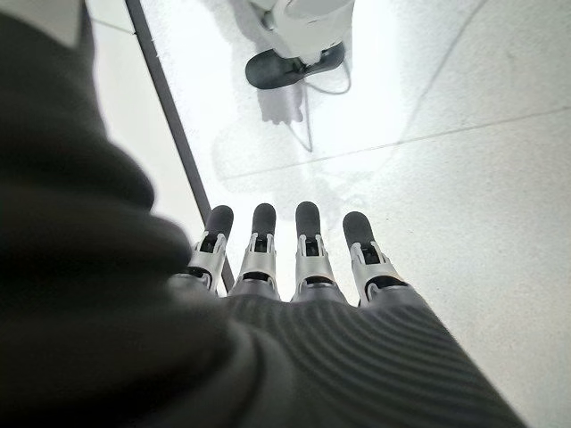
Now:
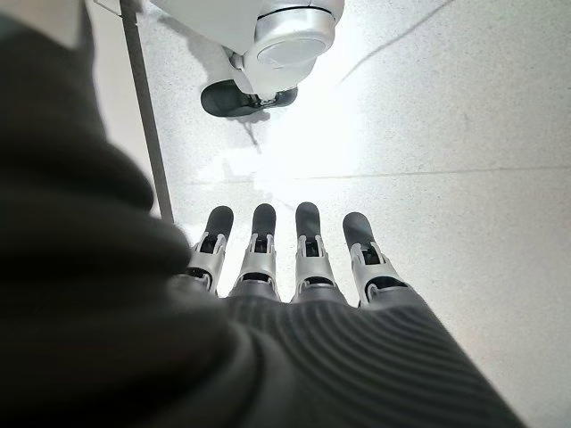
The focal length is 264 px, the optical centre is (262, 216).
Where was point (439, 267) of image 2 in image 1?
[505, 233]
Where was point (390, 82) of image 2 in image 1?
[410, 35]
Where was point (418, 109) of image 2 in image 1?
[449, 57]
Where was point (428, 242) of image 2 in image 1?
[487, 206]
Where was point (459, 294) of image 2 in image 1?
[536, 263]
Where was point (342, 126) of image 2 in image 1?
[363, 94]
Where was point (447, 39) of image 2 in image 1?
out of view
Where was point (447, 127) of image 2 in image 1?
[488, 71]
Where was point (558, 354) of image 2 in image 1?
out of view
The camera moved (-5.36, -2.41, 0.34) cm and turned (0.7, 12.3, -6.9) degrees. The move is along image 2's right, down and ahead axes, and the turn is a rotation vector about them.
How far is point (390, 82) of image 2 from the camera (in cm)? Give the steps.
Same point in image 1: (410, 35)
Lens distortion: small
With the camera's turn undone = (410, 35) rotated by (-0.7, -12.3, 6.9) degrees = (360, 70)
Shift in x = 360 - 390 = -30 px
Pixels from centre = 360 - 262 = 98 px
Depth = (focal length · move right - pixels from centre · move ahead) / shift = (264 · (-5.36) - 98 · 0.34) / (-30) = (-1415.04 - 33.32) / (-30) = -1448.36 / (-30) = 48.3 cm
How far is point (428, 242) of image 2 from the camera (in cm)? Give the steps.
Same point in image 1: (487, 206)
Lens distortion: small
With the camera's turn undone = (487, 206) rotated by (-0.7, -12.3, 6.9) degrees = (403, 231)
Shift in x = 403 - 428 = -25 px
Pixels from centre = 403 - 262 = 141 px
Depth = (focal length · move right - pixels from centre · move ahead) / shift = (264 · (-5.36) - 141 · 0.34) / (-25) = (-1415.04 - 47.94) / (-25) = -1462.98 / (-25) = 58.5 cm
